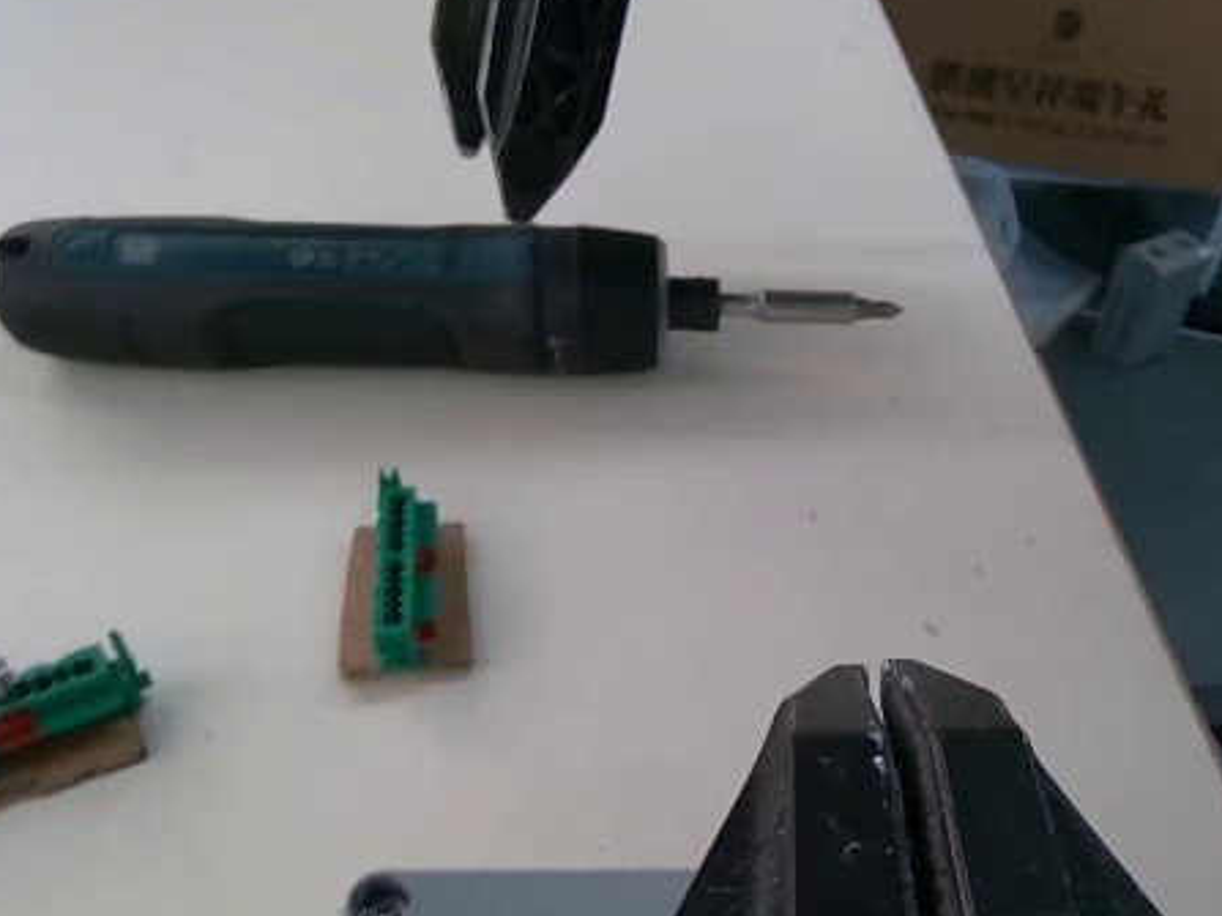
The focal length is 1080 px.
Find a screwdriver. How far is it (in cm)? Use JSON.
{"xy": [187, 293], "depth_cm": 27.9}
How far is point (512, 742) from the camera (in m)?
0.230
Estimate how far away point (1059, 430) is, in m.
0.317
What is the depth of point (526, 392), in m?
0.305
